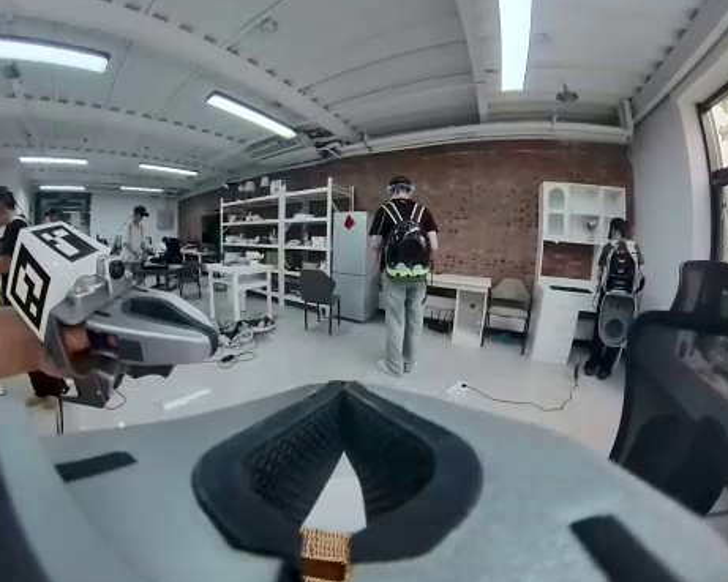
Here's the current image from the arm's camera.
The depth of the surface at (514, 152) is 2.5m.
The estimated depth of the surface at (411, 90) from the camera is 2.1m.
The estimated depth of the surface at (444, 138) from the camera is 2.6m.
